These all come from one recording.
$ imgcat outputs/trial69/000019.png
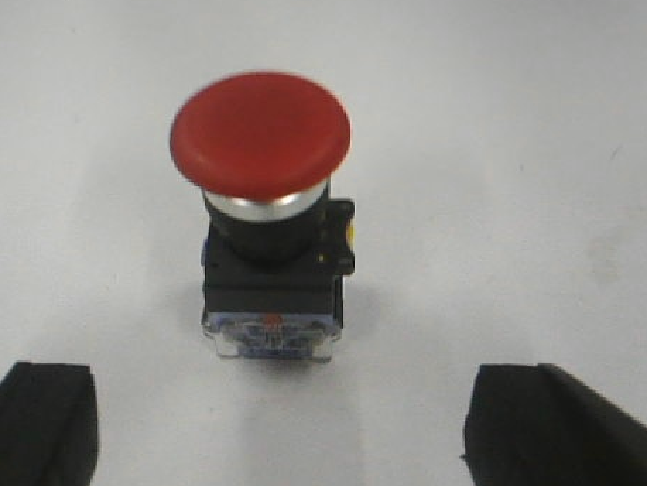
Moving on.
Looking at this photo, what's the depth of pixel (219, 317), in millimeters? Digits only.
161
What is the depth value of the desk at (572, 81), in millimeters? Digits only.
270
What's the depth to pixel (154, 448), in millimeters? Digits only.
177
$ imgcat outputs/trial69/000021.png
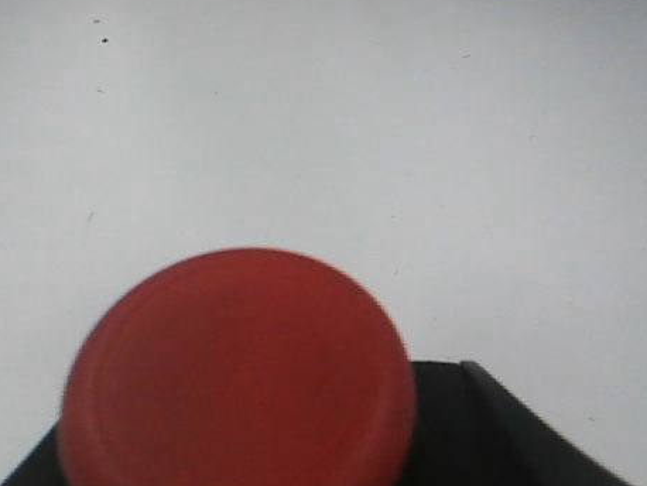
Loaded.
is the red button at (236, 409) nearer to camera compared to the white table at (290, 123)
Yes.
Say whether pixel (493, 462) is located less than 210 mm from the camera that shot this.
Yes.
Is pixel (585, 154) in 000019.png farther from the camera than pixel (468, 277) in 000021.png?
Yes.
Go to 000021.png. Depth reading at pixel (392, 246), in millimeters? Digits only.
181
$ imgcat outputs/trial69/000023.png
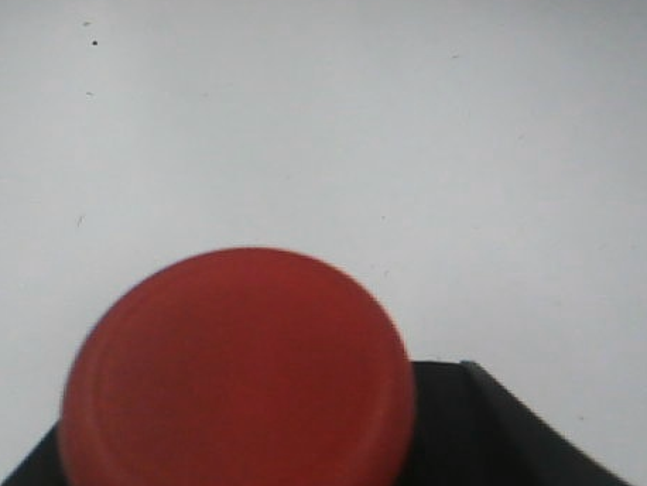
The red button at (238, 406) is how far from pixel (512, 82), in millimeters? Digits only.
183
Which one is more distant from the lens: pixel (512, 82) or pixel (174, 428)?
pixel (512, 82)
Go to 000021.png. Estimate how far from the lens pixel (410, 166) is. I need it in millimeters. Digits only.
203
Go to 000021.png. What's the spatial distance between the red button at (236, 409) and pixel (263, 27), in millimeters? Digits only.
208
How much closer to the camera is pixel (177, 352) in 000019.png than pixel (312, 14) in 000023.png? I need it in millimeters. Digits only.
70
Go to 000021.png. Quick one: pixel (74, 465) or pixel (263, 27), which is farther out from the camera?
pixel (263, 27)
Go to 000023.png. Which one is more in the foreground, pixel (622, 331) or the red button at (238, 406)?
red button at (238, 406)
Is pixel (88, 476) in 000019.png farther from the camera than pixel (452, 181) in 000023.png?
No.
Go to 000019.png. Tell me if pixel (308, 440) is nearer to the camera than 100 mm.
No.
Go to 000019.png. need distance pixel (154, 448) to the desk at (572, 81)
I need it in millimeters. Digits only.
201
